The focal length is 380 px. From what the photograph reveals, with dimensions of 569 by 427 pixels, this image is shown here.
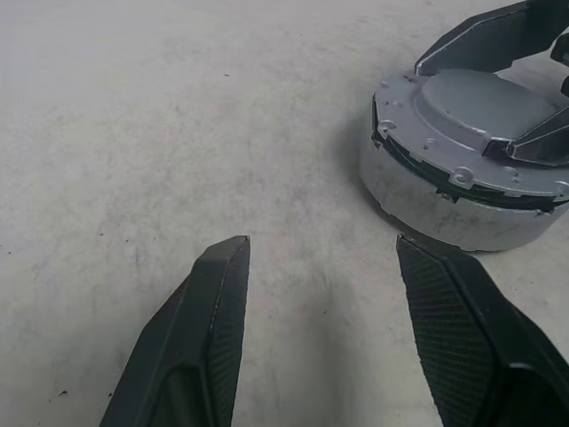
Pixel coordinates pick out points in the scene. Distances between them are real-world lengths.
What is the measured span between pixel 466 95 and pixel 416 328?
10.0cm

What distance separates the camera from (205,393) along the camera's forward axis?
0.204 feet

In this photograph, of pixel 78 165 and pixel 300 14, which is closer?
pixel 78 165

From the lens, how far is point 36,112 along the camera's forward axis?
0.602ft

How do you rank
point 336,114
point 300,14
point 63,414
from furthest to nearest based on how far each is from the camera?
point 300,14, point 336,114, point 63,414

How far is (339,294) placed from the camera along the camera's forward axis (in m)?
0.130

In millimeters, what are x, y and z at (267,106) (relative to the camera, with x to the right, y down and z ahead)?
(-9, -57, 201)

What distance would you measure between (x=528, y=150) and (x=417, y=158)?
0.036m

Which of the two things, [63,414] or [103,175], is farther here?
[103,175]

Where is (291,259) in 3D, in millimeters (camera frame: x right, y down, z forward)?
(2, 17, 138)

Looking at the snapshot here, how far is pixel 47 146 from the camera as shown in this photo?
16.9 centimetres

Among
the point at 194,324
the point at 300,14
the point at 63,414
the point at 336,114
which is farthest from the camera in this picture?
the point at 300,14

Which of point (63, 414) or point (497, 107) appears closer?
point (63, 414)

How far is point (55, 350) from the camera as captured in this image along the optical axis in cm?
11.0

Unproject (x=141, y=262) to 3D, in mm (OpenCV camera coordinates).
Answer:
(-50, 17, 132)

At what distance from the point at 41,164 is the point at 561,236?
0.222 metres

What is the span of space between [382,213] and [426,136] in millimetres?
36

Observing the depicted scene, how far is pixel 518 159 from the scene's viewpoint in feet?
0.419

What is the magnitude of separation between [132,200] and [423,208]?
0.368 ft

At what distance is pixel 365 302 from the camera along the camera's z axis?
0.129 meters

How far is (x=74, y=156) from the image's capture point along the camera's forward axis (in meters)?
0.166

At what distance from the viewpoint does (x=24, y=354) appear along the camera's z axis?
4.28 inches

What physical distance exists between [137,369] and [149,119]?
0.502ft
